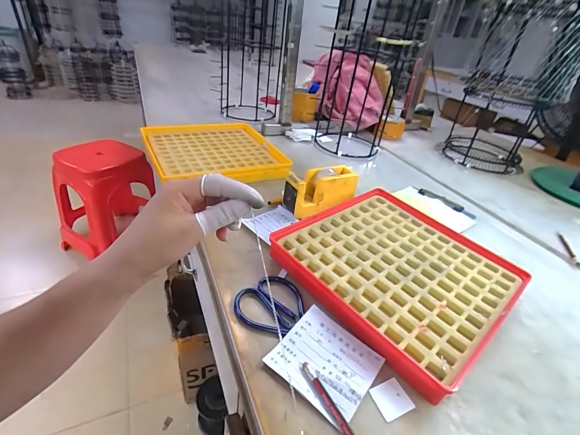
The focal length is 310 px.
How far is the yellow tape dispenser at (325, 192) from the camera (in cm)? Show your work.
Edge pixels: (282, 197), (356, 186)
Real size ≈ 13.5 cm
Size in the image = √((356 - 282)² + (197 - 186)²) = 75 px
Distance from the camera = focal length · real size / size in the image = 310 · 13.5 / 75 = 55.8 cm
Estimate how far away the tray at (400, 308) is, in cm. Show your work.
Edge pixels: (272, 232), (471, 367)
Real size ≈ 35.0 cm
Size in the image = √((471 - 272)² + (367 - 232)²) = 240 px
Distance from the camera = focal length · real size / size in the image = 310 · 35.0 / 240 = 45.2 cm
